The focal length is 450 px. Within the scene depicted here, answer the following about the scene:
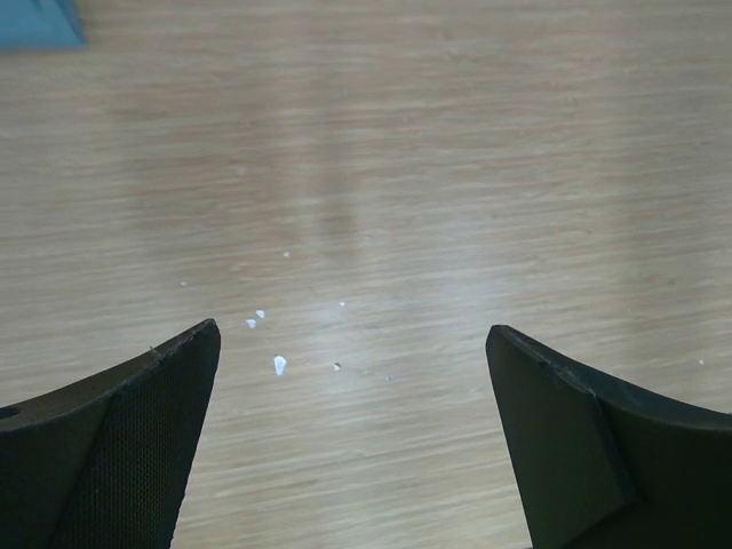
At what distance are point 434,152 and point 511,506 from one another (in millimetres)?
334

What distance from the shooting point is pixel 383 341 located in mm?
377

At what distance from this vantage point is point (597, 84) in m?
0.38

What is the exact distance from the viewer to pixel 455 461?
0.41 meters

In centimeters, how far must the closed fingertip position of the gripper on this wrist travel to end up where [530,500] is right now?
6.9

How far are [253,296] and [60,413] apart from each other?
281mm

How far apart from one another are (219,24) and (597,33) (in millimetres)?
304

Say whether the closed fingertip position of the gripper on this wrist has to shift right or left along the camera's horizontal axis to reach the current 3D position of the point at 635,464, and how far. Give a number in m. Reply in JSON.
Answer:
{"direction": "right", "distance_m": 0.047}

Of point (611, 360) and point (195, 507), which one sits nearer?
point (195, 507)

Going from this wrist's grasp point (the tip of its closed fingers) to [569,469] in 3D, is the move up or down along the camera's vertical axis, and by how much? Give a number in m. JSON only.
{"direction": "down", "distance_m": 0.023}

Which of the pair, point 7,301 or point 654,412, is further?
point 7,301

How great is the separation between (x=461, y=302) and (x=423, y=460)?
0.478ft

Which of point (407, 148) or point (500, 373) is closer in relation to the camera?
point (500, 373)

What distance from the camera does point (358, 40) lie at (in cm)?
34.0

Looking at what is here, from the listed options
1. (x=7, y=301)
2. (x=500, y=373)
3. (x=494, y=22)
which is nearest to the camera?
(x=500, y=373)

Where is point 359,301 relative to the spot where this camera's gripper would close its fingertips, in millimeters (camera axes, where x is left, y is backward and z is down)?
(3, -219, 2)

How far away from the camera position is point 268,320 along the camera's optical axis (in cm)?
35.8

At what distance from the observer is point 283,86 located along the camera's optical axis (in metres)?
0.34

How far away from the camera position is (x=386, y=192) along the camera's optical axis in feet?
1.18

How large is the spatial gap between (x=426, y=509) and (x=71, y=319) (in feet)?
1.11

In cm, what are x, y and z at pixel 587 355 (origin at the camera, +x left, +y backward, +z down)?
(-20.3, -41.2, 7.2)

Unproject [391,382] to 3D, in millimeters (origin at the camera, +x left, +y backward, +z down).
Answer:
(-21, -383, 90)

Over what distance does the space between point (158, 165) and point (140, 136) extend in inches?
0.92

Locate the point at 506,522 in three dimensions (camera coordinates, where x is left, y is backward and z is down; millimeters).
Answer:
(-132, -424, 233)

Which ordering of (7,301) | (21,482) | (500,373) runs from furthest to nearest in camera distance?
1. (7,301)
2. (500,373)
3. (21,482)

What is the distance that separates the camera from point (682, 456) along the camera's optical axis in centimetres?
6.2

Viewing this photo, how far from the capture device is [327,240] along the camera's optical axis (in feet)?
1.17
